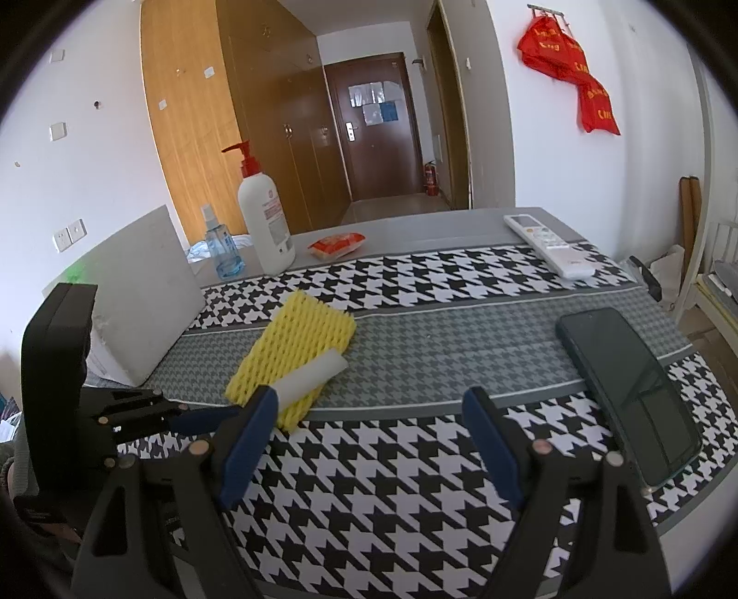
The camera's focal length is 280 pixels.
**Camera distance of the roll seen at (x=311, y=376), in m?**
0.191m

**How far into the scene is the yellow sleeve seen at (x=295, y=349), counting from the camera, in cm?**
21.8cm

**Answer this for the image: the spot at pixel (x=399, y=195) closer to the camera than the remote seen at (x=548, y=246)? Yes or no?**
no

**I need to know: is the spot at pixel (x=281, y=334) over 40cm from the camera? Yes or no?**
no

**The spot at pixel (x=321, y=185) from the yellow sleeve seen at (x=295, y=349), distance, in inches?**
100.2in

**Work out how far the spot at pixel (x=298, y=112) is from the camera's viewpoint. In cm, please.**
184.0cm

